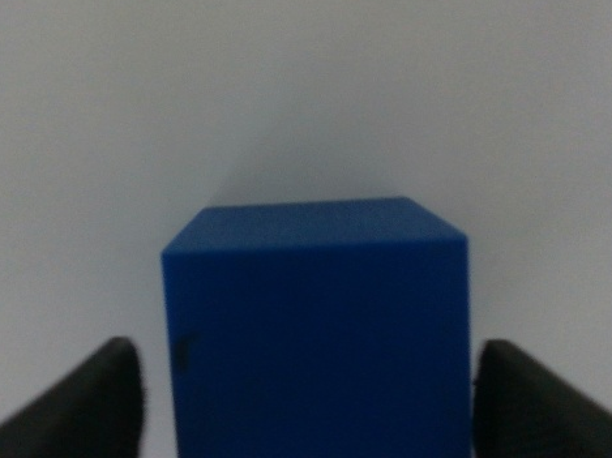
Measured at the fingertips, my distance to the blue cube at <316, 326> is 1.6 centimetres.
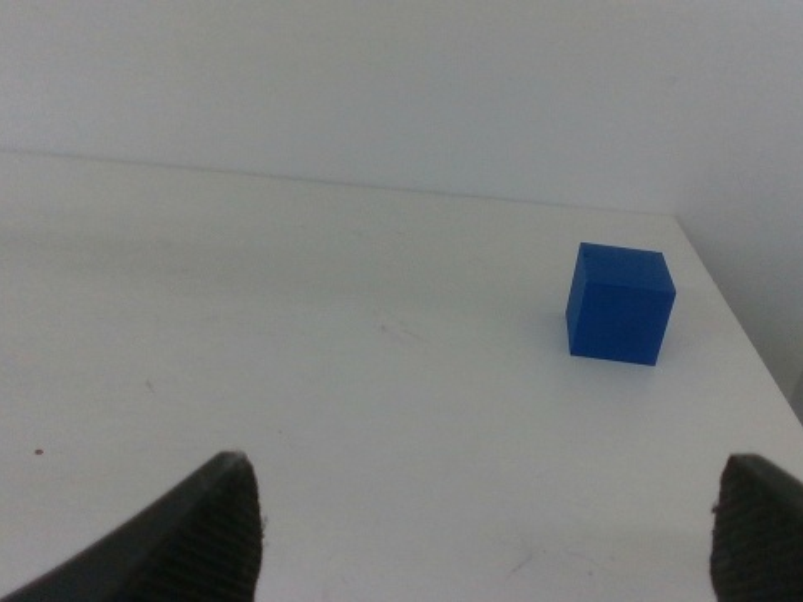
Measured at the fingertips, my distance to the blue cube at <619, 301> is 32.7 centimetres.
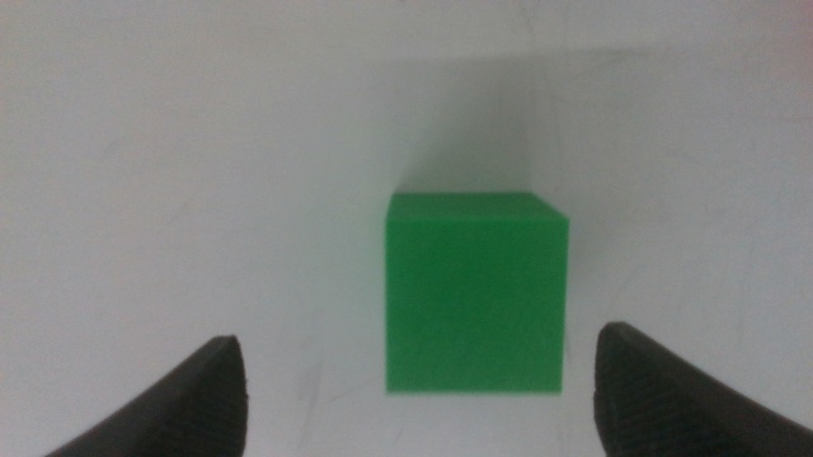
Measured at the fingertips, my distance to the cube at <474, 292> is 4.0 centimetres.
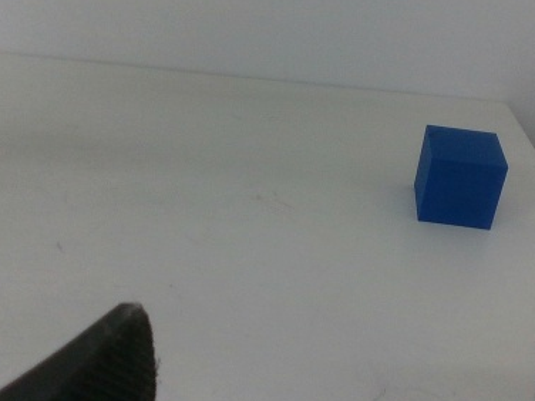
Measured at the fingertips, my distance to the blue cube at <457, 175> is 32.6 centimetres.
